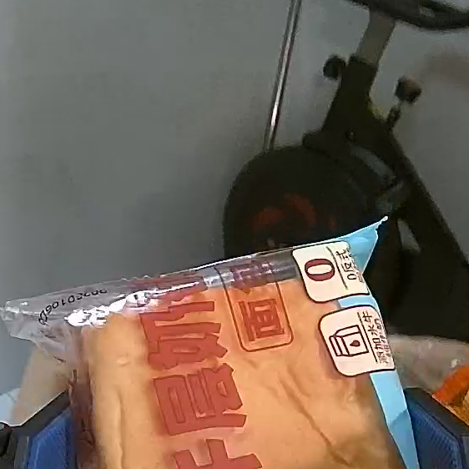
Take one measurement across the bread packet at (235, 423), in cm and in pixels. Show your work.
Actual size: about 6.6 cm
Opposite edges: (78, 457), (401, 388)
Size in pixels = sqrt((401 - 78)^2 + (457 - 388)^2) = 330 px
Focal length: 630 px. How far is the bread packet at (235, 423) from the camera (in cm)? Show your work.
Distance from the camera = focal length * actual size / size in pixels = 630 * 6.6 / 330 = 12.6 cm
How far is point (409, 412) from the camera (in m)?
0.122
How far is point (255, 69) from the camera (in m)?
1.499
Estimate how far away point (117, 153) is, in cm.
125.5
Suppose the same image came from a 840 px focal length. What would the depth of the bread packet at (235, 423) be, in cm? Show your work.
Distance from the camera = focal length * actual size / size in pixels = 840 * 6.6 / 330 = 16.8 cm
